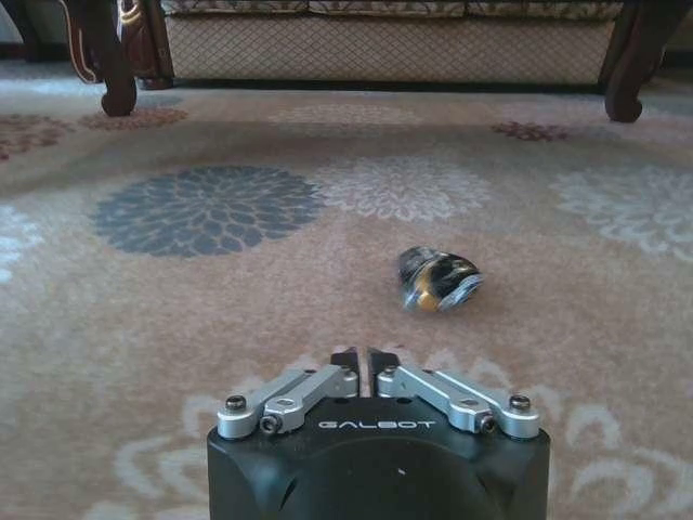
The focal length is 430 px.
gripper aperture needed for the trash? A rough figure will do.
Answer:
3 inches
